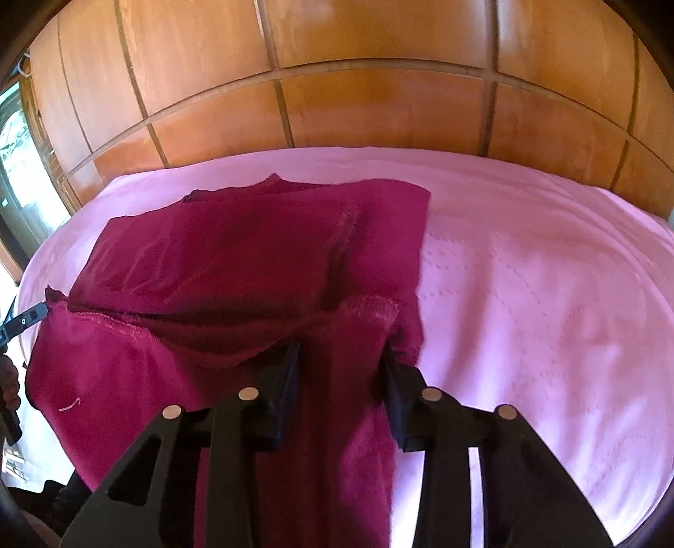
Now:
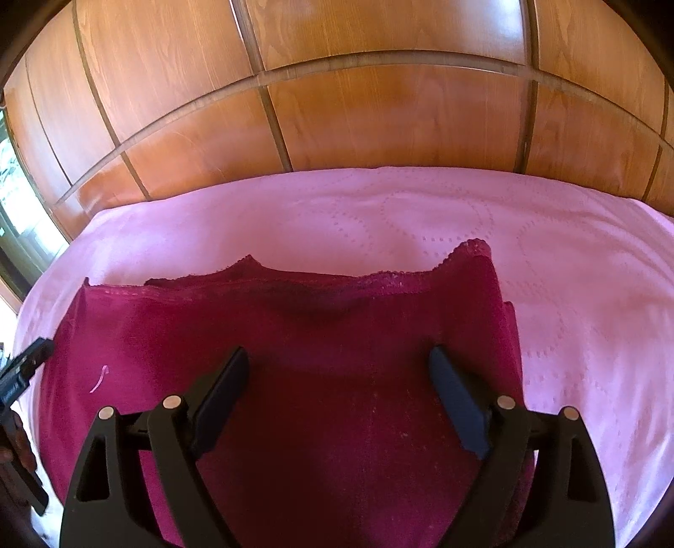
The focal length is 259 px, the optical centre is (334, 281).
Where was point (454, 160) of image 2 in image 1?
[425, 145]
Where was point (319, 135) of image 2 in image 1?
[318, 121]
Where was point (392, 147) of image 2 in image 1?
[375, 133]
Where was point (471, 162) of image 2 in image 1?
[439, 146]
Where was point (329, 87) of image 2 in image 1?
[328, 84]
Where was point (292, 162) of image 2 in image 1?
[294, 140]
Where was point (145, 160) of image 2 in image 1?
[169, 132]
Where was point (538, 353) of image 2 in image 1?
[460, 244]
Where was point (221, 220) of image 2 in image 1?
[236, 176]
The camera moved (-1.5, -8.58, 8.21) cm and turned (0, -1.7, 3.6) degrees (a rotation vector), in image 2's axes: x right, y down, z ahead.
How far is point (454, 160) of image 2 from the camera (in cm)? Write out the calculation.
Match in image 1: (425, 145)
Lens distortion: too large to triangulate
Depth ~ 33.8 cm
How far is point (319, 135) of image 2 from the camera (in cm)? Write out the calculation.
Match in image 1: (318, 121)
Lens distortion: too large to triangulate
Depth ~ 35.6 cm
